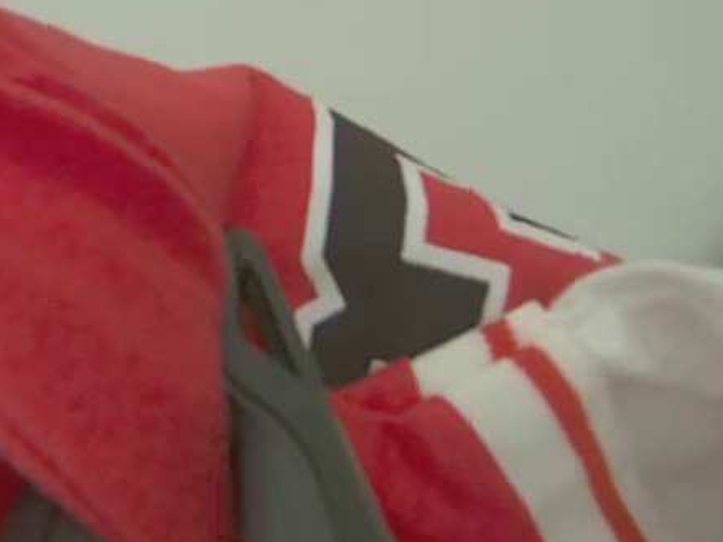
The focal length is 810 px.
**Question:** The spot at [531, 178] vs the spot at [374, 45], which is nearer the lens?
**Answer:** the spot at [374, 45]

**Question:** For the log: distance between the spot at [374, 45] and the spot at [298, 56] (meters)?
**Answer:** about 0.045 m

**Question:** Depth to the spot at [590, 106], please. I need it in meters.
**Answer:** about 0.529 m

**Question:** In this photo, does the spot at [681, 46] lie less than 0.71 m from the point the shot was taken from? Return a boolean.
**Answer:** true

